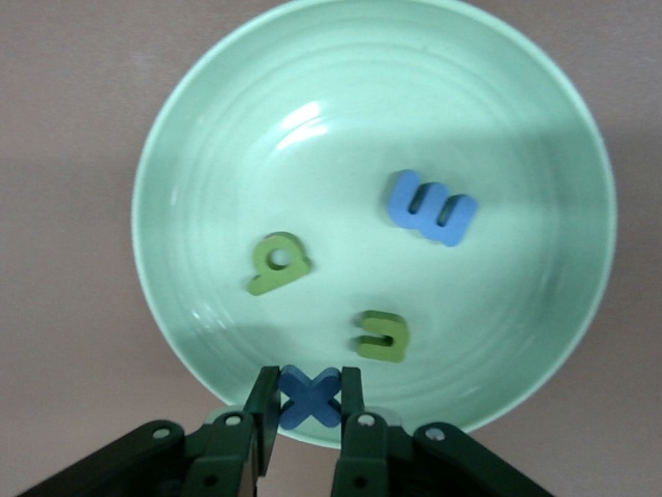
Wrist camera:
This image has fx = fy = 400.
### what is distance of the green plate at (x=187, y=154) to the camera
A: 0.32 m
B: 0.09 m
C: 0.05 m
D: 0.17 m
D

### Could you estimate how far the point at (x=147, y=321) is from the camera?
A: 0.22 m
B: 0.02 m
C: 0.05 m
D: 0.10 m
A

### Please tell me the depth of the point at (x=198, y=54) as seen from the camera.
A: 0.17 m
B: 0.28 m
A

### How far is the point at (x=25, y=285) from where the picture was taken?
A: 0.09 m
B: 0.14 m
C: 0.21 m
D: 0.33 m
C

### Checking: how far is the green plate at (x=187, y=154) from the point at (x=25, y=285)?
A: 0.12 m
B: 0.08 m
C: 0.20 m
A

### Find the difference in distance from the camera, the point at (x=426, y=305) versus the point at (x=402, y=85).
0.03 m

